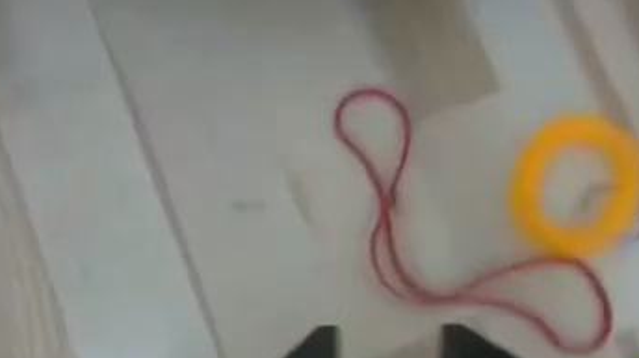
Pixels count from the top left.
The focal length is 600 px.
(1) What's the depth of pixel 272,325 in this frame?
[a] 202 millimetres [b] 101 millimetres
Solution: a
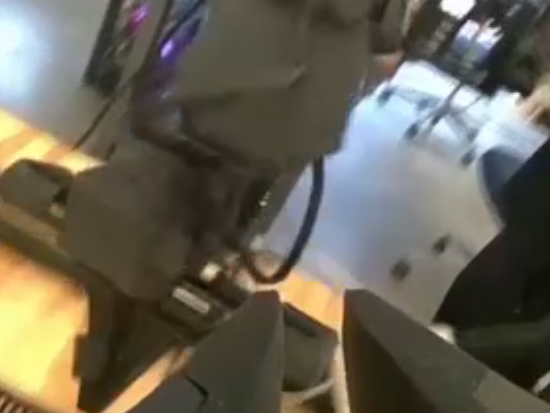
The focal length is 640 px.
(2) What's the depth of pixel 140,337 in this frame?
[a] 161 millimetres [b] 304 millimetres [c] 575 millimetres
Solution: b
